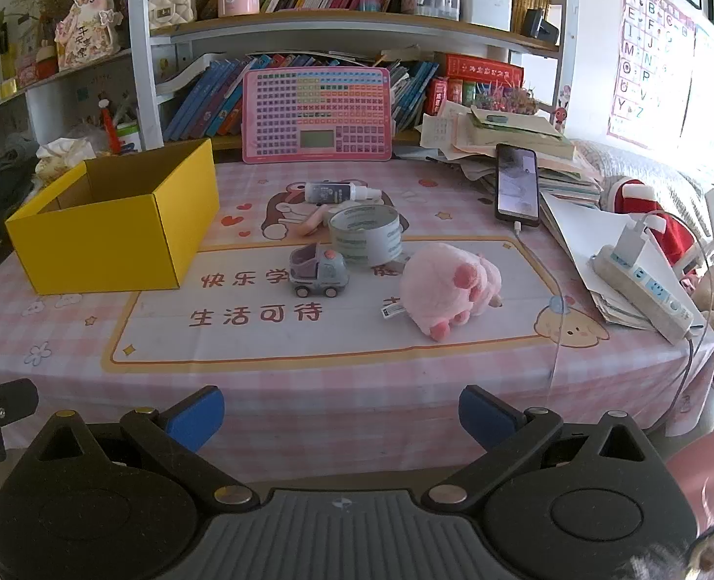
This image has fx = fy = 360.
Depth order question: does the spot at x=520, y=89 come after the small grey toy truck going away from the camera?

Yep

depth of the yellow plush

I can't find the yellow plush in this picture.

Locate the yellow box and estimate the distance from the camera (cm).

x=108, y=250, 34.0 cm

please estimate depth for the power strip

~36.7 cm

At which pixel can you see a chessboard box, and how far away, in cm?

I can't tell, because I don't see any chessboard box.

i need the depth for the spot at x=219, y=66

~68.3 cm

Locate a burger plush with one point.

I can't spot any burger plush.

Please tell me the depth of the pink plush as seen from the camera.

~30.9 cm

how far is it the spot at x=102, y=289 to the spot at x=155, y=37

~60.7 cm

